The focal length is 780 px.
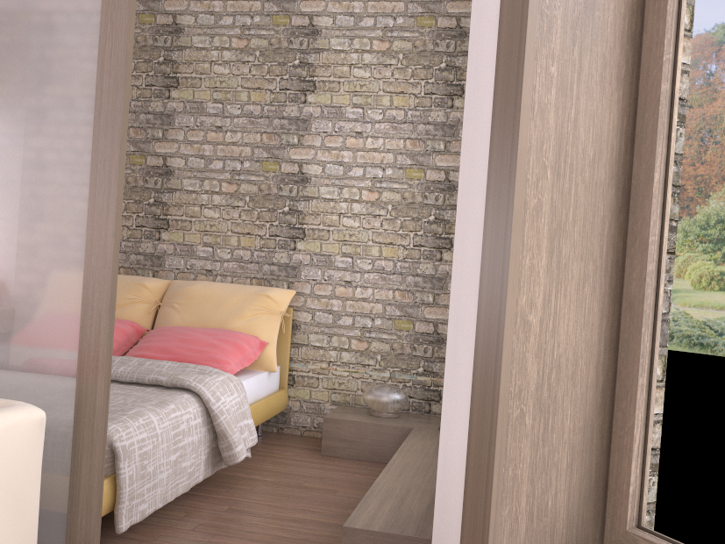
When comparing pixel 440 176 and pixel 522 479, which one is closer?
pixel 522 479

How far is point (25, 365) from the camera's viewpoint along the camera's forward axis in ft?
8.34

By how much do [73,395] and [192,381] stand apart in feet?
4.57

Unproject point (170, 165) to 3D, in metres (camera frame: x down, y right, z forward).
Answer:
(-0.75, -1.35, 5.49)

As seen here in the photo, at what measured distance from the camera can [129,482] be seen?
10.2 ft

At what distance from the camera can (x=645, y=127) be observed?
206 cm

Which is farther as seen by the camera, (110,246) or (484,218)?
(110,246)

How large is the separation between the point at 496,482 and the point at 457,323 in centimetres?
45

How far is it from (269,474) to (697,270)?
299 centimetres

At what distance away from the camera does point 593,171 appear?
81.0 inches

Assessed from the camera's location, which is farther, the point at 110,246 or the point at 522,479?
the point at 110,246

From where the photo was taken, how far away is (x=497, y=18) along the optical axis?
2090mm

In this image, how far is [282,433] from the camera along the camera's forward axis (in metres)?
5.32

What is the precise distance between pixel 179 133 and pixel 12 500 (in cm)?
366

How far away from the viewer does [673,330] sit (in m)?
1.97

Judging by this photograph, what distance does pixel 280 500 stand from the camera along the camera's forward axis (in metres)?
3.91

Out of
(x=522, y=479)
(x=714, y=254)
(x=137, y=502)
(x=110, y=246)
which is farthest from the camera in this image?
(x=137, y=502)

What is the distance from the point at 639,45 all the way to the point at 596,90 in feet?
0.67

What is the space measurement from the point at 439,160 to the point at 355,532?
110 inches

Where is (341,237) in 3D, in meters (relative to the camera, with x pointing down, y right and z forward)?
(-0.23, -0.14, 5.22)

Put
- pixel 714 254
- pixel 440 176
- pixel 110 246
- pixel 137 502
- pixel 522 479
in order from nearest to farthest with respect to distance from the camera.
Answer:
pixel 714 254
pixel 522 479
pixel 110 246
pixel 137 502
pixel 440 176

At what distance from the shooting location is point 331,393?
5.25m

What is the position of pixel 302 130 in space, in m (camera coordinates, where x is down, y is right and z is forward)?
(-0.96, -0.41, 5.28)
